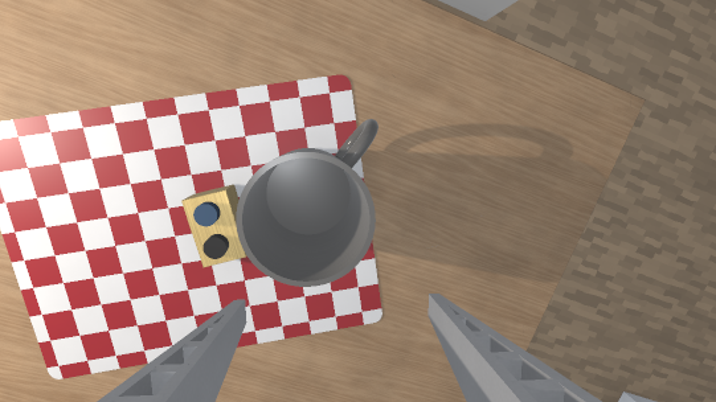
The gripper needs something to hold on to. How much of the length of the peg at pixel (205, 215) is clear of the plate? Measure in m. Approximately 0.01m.
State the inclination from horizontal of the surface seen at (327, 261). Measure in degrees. Approximately 89 deg.
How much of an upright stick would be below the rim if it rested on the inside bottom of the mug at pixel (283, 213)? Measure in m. Approximately 0.11m.
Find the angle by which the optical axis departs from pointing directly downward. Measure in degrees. Approximately 12 deg.
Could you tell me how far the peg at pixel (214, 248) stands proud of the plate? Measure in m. Approximately 0.01m.
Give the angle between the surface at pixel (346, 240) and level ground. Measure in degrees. Approximately 89 deg.
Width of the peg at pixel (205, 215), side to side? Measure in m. Approximately 0.02m.
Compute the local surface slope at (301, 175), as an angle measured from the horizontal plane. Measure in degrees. Approximately 0 deg.
